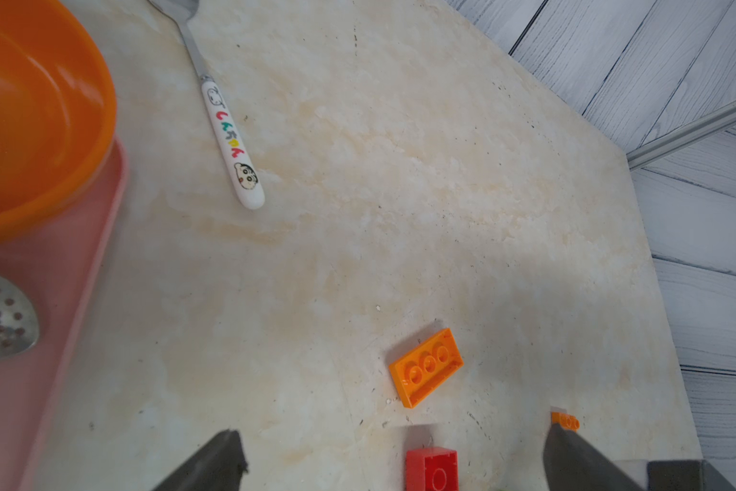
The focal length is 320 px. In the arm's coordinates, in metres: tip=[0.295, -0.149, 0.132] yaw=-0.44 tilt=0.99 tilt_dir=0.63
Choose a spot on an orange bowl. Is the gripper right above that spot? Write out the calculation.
Orange bowl: pixel (16, 101)
Spot straight below the gripper: (264, 415)
Gap right in the picture: about -0.132 m
Gap up in the picture: about 0.130 m
Picture right, in the arm's axes = (cos(yaw), sin(yaw)) = (cos(-0.44), sin(-0.44)) = (0.905, -0.426)
Picture up, in the arm's axes = (-sin(yaw), cos(yaw)) = (0.426, 0.905)
Move = gap right * picture right + gap up * picture up = -0.132 * (0.905, -0.426) + 0.130 * (0.426, 0.905) = (-0.064, 0.174) m
Target = tip + move = (0.295, -0.149) + (-0.064, 0.174) = (0.231, 0.025) m
Length of the move = sqrt((-0.064)^2 + 0.174^2) = 0.185 m
Lined up (within 0.02 m)? 0.185 >= 0.02, so no
